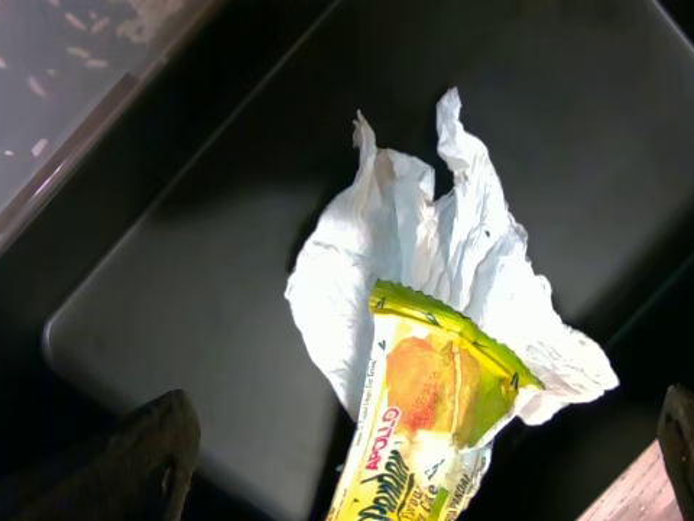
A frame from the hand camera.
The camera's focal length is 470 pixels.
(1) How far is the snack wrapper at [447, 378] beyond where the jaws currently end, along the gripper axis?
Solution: 38 mm.
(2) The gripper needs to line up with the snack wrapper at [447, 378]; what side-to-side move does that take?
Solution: 8 mm right.
